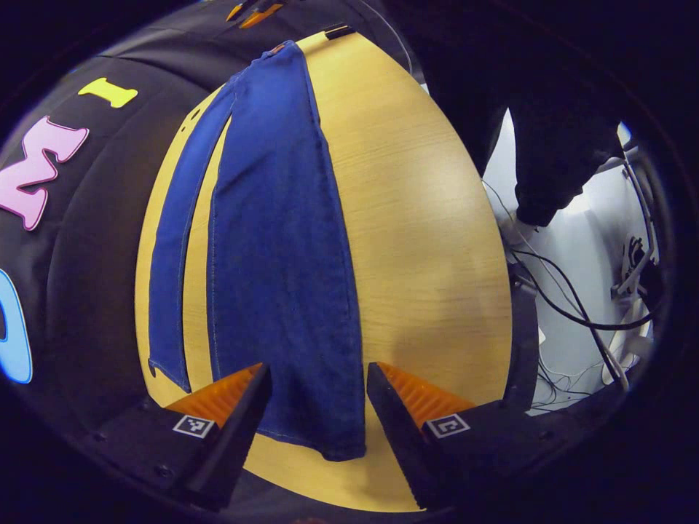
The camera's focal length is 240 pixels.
**Question:** Determine the additional camera distance of pixel (429,153) over pixel (418,375). (in cm)
**Answer:** 2.5

**Question:** Determine the additional camera distance of pixel (235,340) over the wooden table at (425,240). (in cm)
**Answer:** 5.4

**Question:** Determine the additional camera distance of pixel (317,201) over pixel (421,202). (in cm)
**Answer:** 3.5

**Question:** Need depth of pixel (330,357) from the camera. (in cm)
**Answer:** 15.4

